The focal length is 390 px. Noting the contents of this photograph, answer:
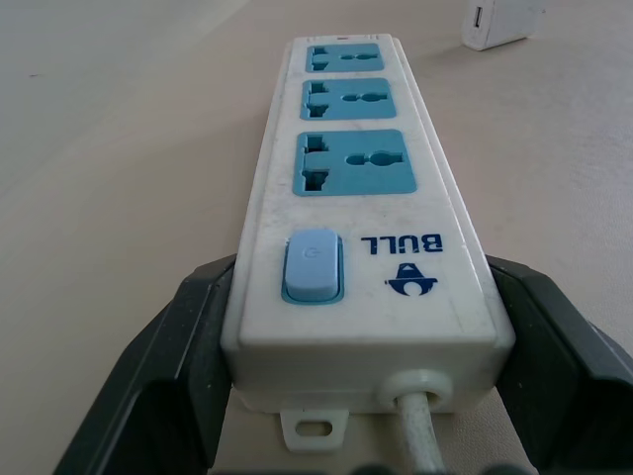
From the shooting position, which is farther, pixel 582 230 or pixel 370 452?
pixel 582 230

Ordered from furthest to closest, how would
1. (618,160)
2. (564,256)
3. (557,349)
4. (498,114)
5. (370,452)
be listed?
(498,114), (618,160), (564,256), (370,452), (557,349)

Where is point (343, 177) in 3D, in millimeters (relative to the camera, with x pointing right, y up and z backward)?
(7, 17, -106)

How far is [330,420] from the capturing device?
0.088 metres

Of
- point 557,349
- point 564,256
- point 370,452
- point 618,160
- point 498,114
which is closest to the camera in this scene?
point 557,349

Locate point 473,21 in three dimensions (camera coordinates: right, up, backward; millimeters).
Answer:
(99, 138, -243)

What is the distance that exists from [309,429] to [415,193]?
63 mm

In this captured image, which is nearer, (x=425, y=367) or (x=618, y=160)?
(x=425, y=367)

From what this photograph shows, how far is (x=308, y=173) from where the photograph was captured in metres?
0.111

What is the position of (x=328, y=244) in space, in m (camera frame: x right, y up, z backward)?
(0.003, -0.001, -0.084)

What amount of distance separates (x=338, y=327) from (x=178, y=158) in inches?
5.38

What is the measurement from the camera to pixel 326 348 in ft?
0.237

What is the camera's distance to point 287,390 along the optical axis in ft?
0.269

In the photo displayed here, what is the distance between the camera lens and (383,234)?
0.089 metres

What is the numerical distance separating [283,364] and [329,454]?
3.3 cm

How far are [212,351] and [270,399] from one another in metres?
0.023

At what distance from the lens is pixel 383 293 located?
0.078 meters

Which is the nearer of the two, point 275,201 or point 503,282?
point 503,282

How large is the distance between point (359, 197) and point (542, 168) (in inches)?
4.05

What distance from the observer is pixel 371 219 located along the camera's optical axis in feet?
0.306

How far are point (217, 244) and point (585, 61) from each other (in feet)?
0.789

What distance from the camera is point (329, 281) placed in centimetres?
7.7

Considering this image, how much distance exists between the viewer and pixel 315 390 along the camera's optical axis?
0.269 feet
